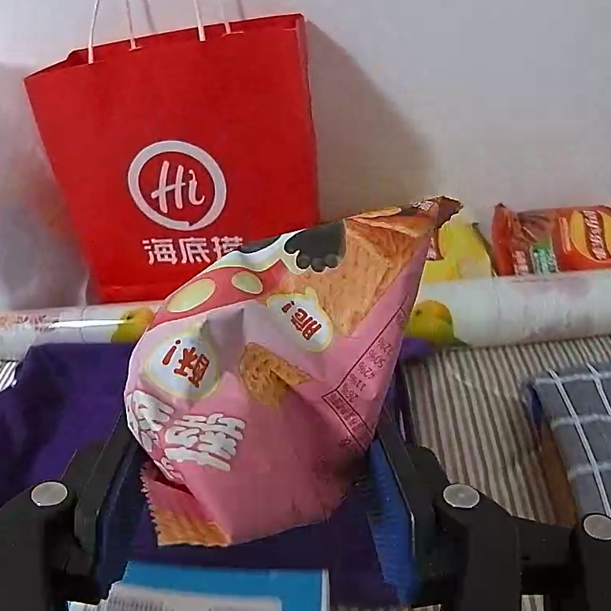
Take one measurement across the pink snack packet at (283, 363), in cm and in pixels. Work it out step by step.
Real size: about 4.7 cm
Opposite edges: (155, 315), (382, 400)
Size in pixels = sqrt((382 - 155)^2 + (400 - 315)^2) = 242 px
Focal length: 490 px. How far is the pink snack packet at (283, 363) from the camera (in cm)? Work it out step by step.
Depth = focal length * real size / size in pixels = 490 * 4.7 / 242 = 9.5 cm
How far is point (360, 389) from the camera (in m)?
0.09
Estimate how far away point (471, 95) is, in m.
0.43
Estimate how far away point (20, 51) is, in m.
0.43
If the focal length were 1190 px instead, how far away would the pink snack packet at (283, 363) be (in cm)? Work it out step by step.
Depth = focal length * real size / size in pixels = 1190 * 4.7 / 242 = 23.1 cm
